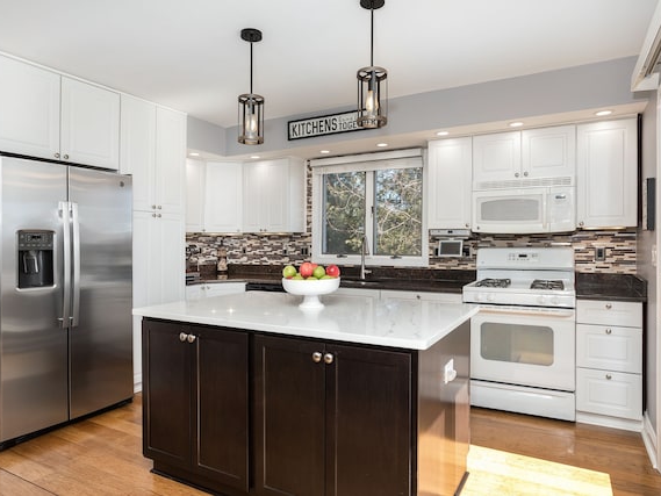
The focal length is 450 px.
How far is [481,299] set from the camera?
11.4 ft

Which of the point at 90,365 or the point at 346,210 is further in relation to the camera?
the point at 346,210

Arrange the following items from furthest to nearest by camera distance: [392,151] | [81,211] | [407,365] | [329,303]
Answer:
[392,151] > [81,211] > [329,303] > [407,365]

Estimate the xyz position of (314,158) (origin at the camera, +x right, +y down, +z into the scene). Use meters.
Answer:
(-0.18, -1.00, 5.01)

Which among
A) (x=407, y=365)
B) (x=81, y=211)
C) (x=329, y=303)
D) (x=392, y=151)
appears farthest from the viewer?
(x=392, y=151)

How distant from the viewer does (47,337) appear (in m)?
3.01

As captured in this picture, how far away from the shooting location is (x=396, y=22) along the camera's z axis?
8.34 ft

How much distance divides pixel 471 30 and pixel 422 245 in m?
2.20

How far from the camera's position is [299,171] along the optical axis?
197 inches

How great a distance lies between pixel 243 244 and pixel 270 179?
0.98 meters

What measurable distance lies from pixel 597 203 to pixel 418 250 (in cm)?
164

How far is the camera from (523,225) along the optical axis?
11.9 feet

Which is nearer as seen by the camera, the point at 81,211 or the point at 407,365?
the point at 407,365

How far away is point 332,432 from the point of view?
1.85 metres

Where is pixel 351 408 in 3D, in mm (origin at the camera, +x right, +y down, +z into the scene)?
(85, 649, 1814)

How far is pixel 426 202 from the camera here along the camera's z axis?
4.34 metres

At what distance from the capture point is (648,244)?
2933 millimetres

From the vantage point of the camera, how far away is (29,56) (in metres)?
3.01

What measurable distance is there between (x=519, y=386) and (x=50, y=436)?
3326mm

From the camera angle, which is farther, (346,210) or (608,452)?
(346,210)

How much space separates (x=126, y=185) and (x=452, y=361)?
275 centimetres

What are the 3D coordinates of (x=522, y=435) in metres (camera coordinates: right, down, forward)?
(1.29, 1.26, 3.01)

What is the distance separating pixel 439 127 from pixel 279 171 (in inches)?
75.9
